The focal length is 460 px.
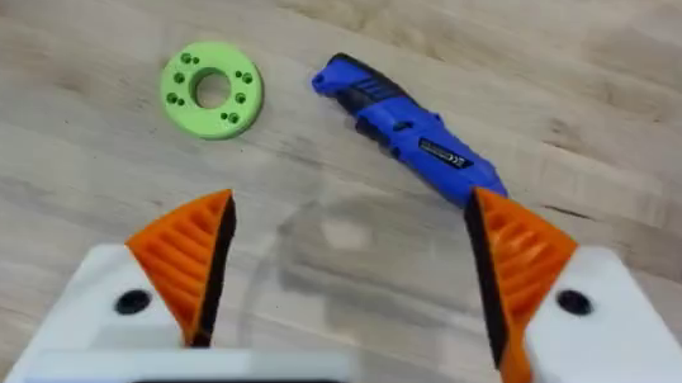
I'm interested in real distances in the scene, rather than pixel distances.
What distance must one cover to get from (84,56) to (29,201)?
14.1 centimetres

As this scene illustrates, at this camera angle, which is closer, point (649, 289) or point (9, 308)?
point (9, 308)

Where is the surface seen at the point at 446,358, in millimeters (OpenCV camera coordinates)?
(99, 156, 438)

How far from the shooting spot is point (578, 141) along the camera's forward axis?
0.452 metres

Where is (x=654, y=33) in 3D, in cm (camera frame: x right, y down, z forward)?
(31.7, -16.0, 46.1)

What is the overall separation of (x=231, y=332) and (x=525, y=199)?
304 millimetres

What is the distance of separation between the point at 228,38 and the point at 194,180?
0.454 ft

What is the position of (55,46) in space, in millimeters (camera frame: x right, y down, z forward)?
(-265, -135, 426)

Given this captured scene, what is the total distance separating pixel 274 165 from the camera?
43.4 centimetres

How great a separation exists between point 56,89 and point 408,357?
0.409 meters

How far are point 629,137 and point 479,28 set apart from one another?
0.183m

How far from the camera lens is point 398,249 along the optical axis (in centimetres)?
43.8

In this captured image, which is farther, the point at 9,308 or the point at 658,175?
the point at 658,175

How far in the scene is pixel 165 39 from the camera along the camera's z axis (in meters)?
0.432

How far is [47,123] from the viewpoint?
42.4 cm

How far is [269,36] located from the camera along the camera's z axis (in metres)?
0.438

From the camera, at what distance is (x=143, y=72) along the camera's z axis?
0.430 metres

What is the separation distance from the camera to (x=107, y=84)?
1.404ft

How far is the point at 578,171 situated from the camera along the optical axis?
1.480 ft

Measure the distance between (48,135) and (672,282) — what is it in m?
0.608
